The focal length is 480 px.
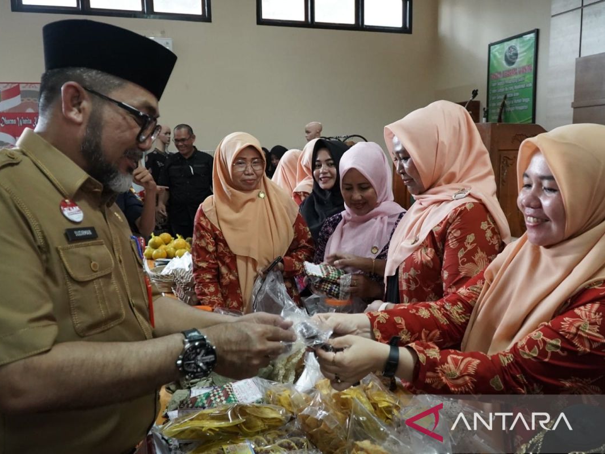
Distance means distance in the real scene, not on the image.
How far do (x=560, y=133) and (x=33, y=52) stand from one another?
7609 mm

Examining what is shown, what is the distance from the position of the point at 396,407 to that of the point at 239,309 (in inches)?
57.5

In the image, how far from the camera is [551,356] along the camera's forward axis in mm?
1231

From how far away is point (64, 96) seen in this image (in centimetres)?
113

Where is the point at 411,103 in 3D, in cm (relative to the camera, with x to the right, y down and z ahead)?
(198, -223, 873)

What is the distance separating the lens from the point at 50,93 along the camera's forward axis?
116cm

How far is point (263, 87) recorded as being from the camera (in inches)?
313

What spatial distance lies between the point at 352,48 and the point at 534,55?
9.97ft

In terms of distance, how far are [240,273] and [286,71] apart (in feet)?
19.9

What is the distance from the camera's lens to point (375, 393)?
137 centimetres

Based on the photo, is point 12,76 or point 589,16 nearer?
point 589,16

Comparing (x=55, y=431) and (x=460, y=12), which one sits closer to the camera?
(x=55, y=431)

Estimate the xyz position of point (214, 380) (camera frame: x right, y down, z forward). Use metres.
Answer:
(-0.29, 0.50, 1.58)

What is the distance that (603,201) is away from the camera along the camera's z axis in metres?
1.30

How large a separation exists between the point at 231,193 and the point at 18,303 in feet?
6.48

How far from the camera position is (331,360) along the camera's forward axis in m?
1.35

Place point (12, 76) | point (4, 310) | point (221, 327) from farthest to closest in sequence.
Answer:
1. point (12, 76)
2. point (221, 327)
3. point (4, 310)

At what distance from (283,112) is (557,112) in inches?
161

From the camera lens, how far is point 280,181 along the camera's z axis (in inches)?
187

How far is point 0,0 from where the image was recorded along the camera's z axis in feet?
22.0

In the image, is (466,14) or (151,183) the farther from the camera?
(466,14)

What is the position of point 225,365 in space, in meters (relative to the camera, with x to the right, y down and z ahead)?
(-0.18, 0.32, 1.12)

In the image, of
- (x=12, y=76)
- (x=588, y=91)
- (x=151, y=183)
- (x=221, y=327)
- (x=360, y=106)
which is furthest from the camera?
(x=360, y=106)
